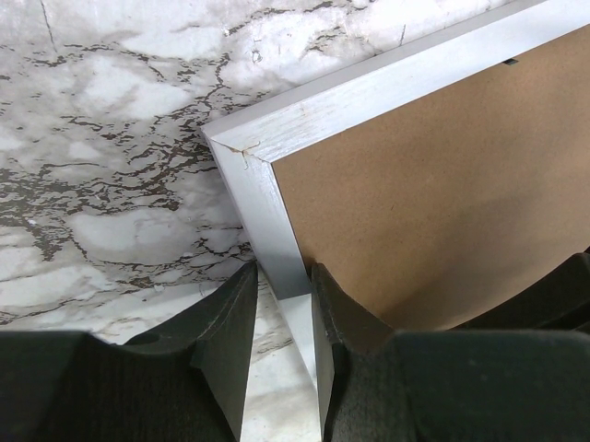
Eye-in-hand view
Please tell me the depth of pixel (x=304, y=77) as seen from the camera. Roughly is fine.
About 5 in.

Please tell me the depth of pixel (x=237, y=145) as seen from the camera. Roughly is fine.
About 4 in.

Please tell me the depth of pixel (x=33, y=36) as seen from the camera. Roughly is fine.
About 4 in.

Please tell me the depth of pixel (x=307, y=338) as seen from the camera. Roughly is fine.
About 7 in.

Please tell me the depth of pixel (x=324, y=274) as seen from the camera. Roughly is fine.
About 5 in.

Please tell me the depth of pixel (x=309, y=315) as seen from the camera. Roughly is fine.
About 6 in.

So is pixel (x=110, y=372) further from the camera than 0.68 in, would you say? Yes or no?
Yes.

